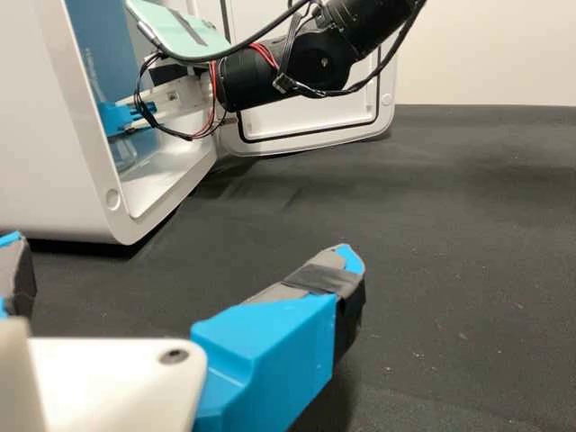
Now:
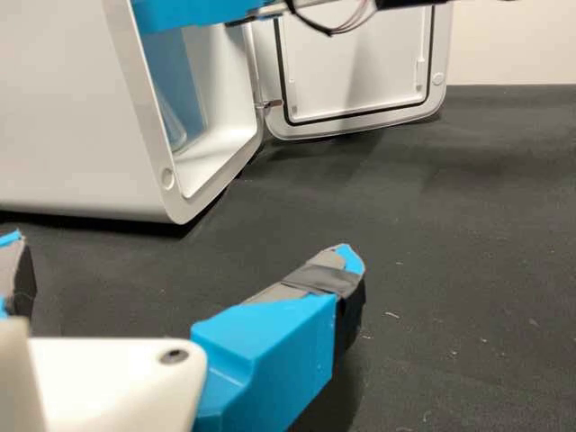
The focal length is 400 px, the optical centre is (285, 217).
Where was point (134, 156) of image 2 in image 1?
[76, 177]
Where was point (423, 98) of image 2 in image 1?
[373, 118]
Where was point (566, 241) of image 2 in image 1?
[496, 256]
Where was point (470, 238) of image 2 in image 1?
[409, 255]
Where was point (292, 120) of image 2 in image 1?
[247, 137]
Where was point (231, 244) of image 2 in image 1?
[180, 264]
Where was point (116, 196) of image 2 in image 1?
[59, 218]
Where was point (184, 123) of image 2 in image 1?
[132, 143]
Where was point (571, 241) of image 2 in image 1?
[500, 256]
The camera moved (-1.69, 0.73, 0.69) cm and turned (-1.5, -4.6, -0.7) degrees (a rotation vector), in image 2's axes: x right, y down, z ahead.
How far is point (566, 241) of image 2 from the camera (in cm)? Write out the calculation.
In image 1: (496, 256)
Lens distortion: too large to triangulate
Depth ≈ 31.6 cm
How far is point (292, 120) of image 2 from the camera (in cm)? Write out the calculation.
In image 1: (247, 137)
Lens distortion: small
Without the rotation = (247, 137) rotated by (1.5, 4.6, 0.7) degrees = (280, 126)
Shift in x = 280 − 292 = -12 px
Pixels from centre = 280 − 285 = -5 px
Depth = (focal length × move right − pixels from centre × move ahead) ÷ shift = (400 × (-1.69) − (-5) × 0.69) ÷ (-12) = (-676 − (-3.45)) ÷ (-12) = -672.55 ÷ (-12) = 56.0 cm
